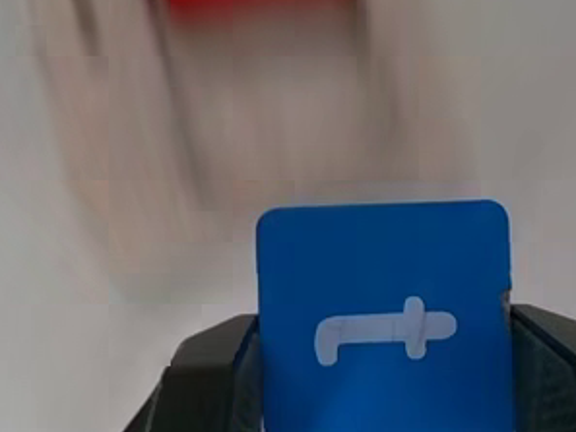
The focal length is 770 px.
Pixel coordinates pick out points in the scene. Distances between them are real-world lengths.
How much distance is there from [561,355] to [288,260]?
0.036 meters

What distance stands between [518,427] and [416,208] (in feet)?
0.099

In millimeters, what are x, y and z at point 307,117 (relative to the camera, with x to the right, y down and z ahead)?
(3, -16, 131)

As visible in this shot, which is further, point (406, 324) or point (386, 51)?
point (386, 51)

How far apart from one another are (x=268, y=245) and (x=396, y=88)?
47 mm

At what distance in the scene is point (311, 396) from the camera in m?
0.094

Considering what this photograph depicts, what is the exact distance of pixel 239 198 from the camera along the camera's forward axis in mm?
130

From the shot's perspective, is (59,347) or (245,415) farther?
(59,347)

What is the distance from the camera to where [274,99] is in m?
0.131

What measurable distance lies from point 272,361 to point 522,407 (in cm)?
3.1

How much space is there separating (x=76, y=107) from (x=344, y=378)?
0.221ft

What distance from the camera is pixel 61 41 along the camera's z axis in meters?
0.131

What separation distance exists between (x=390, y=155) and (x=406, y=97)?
10 millimetres

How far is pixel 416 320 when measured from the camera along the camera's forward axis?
9.4cm

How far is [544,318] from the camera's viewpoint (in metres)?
0.090

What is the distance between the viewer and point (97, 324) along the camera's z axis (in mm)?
131

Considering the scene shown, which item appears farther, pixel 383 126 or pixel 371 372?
pixel 383 126

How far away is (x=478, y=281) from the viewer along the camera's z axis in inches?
3.74

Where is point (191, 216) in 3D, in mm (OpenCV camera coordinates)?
(-16, 0, 130)

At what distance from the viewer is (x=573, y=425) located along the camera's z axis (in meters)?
0.071

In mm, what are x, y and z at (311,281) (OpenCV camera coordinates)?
(3, 8, 96)
